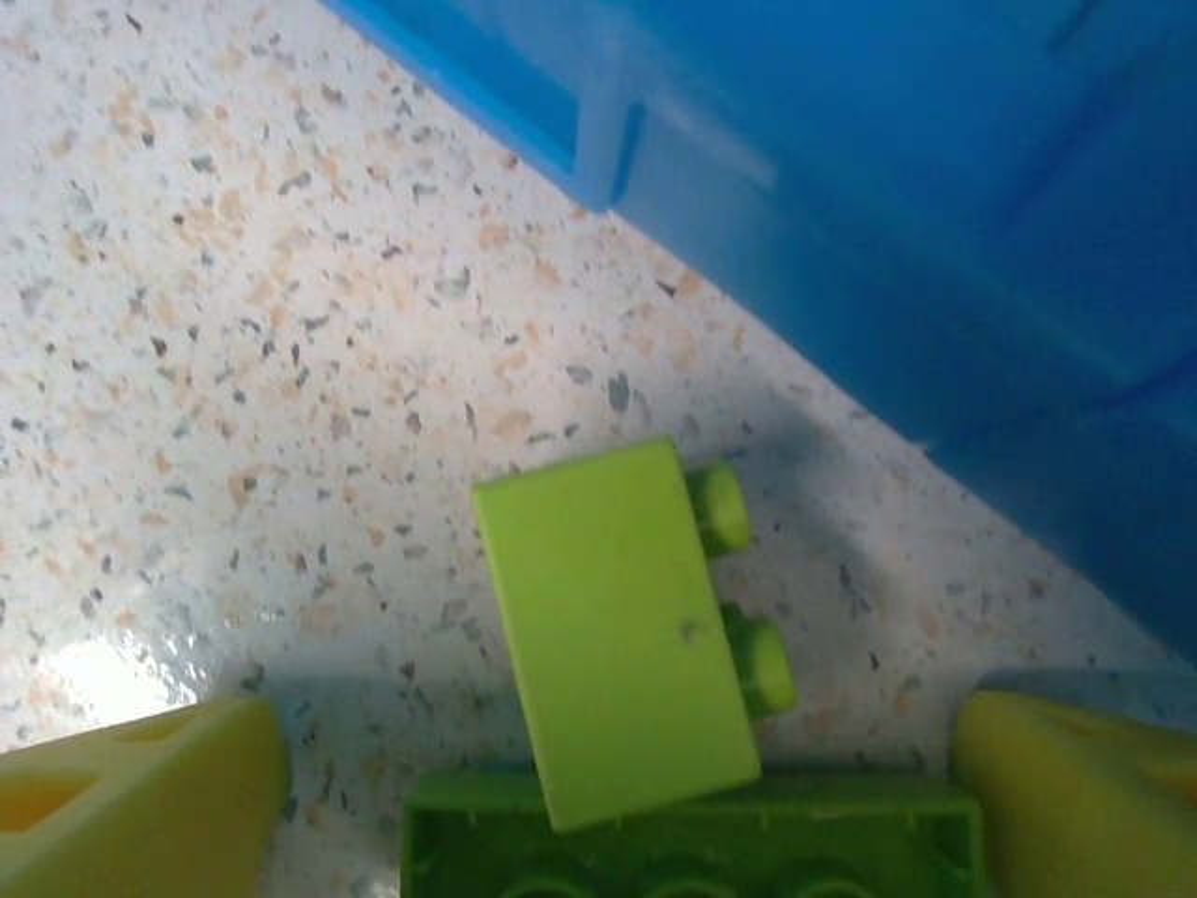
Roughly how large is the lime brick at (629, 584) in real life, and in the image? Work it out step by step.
True size ≈ 3.1 cm
Endpoints: (597, 455), (684, 799)
Size in the image = √((684 - 597)² + (799 - 455)²) = 355 px
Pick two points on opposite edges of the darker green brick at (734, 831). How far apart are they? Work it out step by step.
True size ≈ 6.3 cm
Endpoints: (403, 831), (982, 831)
Size in the image = 982 - 403 = 579 px
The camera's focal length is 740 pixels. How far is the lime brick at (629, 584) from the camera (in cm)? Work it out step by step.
Distance from the camera = focal length × true size / size in the image = 740 × 3.1 / 355 = 6.5 cm
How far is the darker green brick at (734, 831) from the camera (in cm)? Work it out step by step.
Distance from the camera = focal length × true size / size in the image = 740 × 6.3 / 579 = 8.1 cm
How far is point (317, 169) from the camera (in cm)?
10.3
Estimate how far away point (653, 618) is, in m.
0.065
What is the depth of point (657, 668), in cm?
6.4
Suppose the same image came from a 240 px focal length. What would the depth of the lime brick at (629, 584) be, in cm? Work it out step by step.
Distance from the camera = focal length × true size / size in the image = 240 × 3.1 / 355 = 2.1 cm
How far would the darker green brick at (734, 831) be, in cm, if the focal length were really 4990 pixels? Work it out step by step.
Distance from the camera = focal length × true size / size in the image = 4990 × 6.3 / 579 = 54.3 cm
